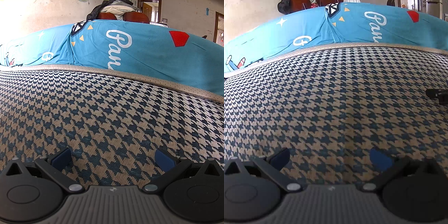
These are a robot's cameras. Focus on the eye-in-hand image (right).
Q1. In this image, is pixel (359, 54) over 250 millimetres away from the camera? Yes or no?
A1. yes

Q2. Would pixel (300, 52) be more than 800 millimetres from the camera in this shot? Yes or no?
A2. no

Q3. Estimate the true distance between pixel (300, 52) and the turquoise printed sheet @ (363, 25). [millimeters] Answer in a sentence.
A3. Between pixel (300, 52) and the turquoise printed sheet @ (363, 25), the distance is 205 millimetres.

Q4. What is the depth value of the turquoise printed sheet @ (363, 25)? [millimeters] Tell me briefly.
A4. The depth at the turquoise printed sheet @ (363, 25) is 314 millimetres.

Q5. What is the distance between the camera and pixel (418, 26)? [millimeters] Tell me briefly.
A5. The camera is separated from pixel (418, 26) by 312 millimetres.

Q6. What's the straight distance from pixel (392, 20) over to pixel (290, 50)? [millimeters] Tell me briefly.
A6. The estimated distance from pixel (290, 50) to pixel (392, 20) is 339 millimetres.

Q7. Is pixel (263, 43) less than 560 millimetres away from where the picture was taken? Yes or no?
A7. yes

